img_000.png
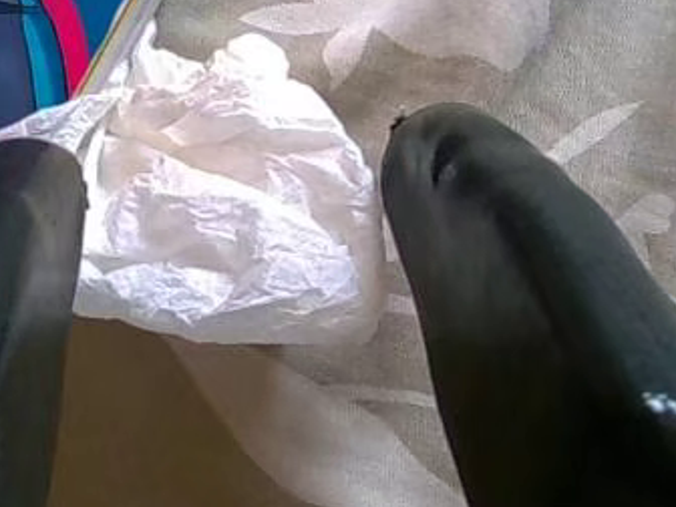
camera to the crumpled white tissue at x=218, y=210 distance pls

10.7 centimetres

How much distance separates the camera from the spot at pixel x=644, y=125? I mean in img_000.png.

12.7 centimetres

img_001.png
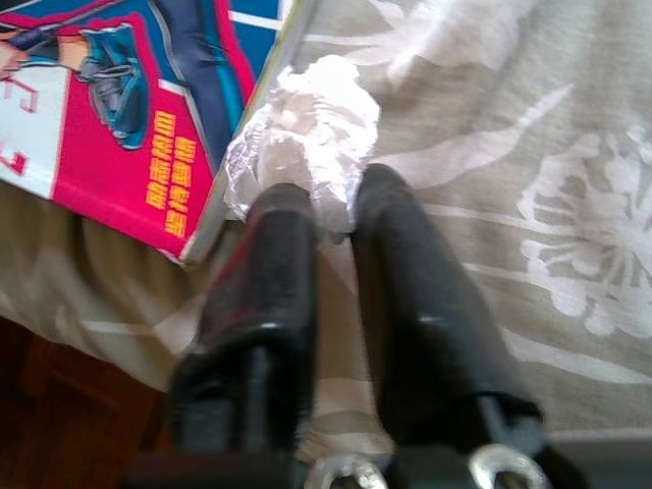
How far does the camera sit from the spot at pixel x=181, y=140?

12.7 centimetres

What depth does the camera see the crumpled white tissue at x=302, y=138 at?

10.6 centimetres

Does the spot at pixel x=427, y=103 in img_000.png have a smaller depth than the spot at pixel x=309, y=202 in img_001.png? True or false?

false

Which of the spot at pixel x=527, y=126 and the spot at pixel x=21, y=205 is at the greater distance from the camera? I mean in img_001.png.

the spot at pixel x=21, y=205

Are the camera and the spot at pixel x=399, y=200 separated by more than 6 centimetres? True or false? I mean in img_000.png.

true

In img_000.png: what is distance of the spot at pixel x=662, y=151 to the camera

12.7 centimetres

